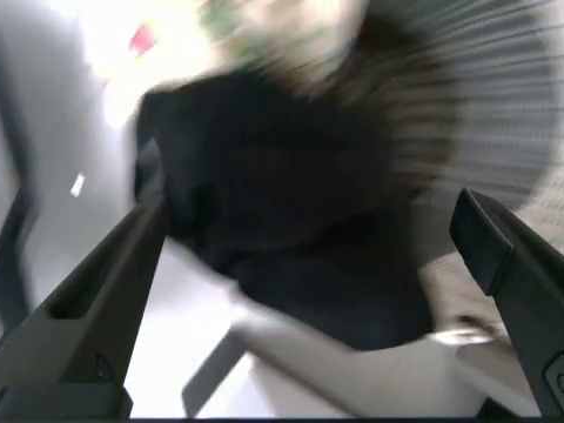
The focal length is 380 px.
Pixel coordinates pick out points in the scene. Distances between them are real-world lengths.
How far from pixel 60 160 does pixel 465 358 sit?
954 mm

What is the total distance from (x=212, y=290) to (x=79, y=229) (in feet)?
0.765

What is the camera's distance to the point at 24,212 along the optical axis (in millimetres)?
538

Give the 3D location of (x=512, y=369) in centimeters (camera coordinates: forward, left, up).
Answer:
(83.2, -51.4, -35.2)

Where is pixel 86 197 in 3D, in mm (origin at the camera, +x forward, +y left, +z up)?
(561, 290, 20)

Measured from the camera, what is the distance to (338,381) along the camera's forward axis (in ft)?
2.640

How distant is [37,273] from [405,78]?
64.1 cm

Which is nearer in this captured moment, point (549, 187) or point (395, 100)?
point (549, 187)

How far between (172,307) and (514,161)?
574mm

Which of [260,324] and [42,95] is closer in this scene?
[42,95]

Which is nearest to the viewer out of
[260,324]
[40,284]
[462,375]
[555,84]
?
[555,84]

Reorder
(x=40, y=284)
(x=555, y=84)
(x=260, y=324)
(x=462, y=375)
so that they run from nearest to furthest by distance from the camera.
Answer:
(x=555, y=84), (x=40, y=284), (x=260, y=324), (x=462, y=375)

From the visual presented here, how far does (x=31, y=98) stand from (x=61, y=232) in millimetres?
191

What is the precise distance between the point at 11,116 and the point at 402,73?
0.571m

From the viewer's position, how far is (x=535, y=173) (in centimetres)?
50.8

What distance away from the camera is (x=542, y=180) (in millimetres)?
497

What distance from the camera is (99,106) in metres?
0.546

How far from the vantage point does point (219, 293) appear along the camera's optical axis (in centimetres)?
66.6

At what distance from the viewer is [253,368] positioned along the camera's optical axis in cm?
62.4

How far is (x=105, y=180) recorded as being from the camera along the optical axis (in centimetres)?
56.7

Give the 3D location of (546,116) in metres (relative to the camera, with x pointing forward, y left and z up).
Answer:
(0.495, -0.352, 0.126)

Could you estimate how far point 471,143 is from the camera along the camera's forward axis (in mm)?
592
